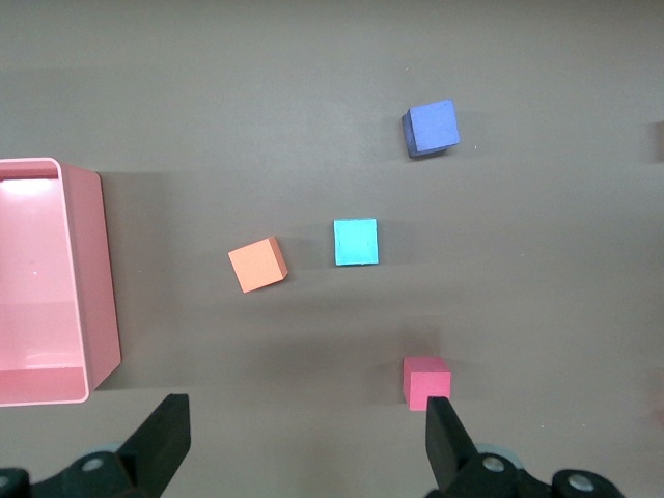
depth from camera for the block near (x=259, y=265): 552 millimeters
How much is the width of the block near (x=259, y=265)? 67 millimeters
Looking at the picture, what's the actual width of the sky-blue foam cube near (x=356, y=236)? 57 millimeters
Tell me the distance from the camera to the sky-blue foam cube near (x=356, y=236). 550 millimeters
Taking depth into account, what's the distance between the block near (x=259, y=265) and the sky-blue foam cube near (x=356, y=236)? 138 millimeters
